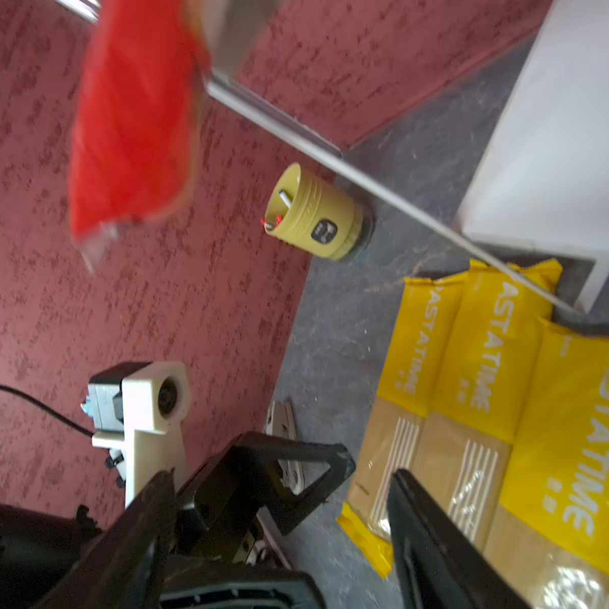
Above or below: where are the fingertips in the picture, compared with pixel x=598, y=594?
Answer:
Above.
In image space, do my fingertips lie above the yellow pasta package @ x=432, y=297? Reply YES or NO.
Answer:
NO.
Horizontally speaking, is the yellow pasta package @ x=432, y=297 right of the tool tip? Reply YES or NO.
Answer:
YES.
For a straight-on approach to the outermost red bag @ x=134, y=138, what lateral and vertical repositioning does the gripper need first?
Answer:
1.2 inches left, 3.3 inches up.
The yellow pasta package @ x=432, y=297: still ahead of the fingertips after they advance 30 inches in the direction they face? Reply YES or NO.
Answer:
NO.
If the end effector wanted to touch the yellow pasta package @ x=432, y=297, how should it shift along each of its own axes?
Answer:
7.0 inches right, 3.5 inches down, 11.6 inches forward.
